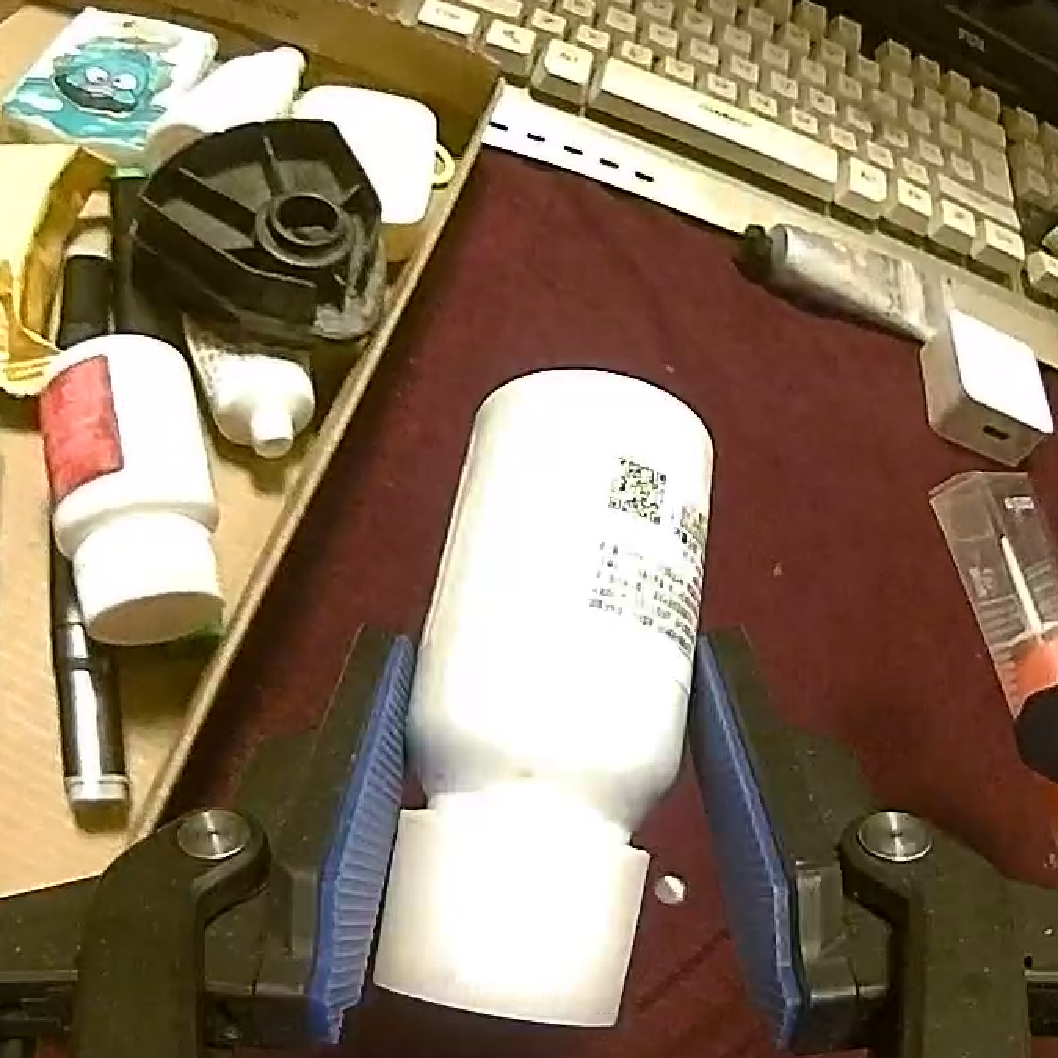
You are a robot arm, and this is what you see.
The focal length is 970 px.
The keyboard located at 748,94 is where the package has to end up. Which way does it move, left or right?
left
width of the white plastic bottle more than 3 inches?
nope
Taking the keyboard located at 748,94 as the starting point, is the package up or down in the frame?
down
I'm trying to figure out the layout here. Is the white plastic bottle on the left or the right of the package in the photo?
left
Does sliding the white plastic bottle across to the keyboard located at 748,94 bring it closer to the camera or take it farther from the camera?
farther
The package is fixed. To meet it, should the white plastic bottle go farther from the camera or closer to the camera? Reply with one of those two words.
farther
